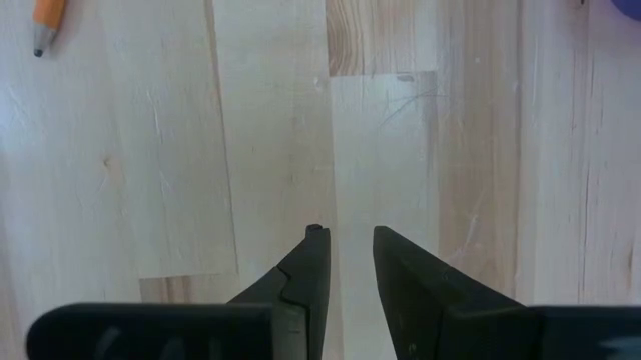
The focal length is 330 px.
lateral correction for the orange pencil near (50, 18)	left
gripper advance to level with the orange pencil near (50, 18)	1.5 inches
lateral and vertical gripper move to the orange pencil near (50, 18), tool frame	left 4.4 inches, up 2.8 inches
